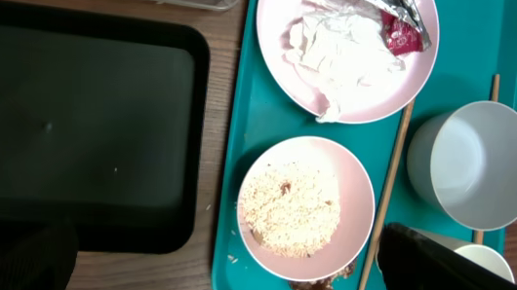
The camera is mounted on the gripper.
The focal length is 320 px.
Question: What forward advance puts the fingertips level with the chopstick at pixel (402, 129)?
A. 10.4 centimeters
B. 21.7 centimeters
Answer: B

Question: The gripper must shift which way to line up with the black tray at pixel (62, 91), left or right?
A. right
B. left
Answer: B

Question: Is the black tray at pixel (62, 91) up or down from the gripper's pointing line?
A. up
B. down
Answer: B

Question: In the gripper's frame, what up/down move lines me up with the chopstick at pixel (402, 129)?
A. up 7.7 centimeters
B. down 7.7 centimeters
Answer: B

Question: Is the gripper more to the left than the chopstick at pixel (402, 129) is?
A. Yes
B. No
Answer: A

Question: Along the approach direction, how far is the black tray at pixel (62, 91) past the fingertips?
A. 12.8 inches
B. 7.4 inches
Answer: B

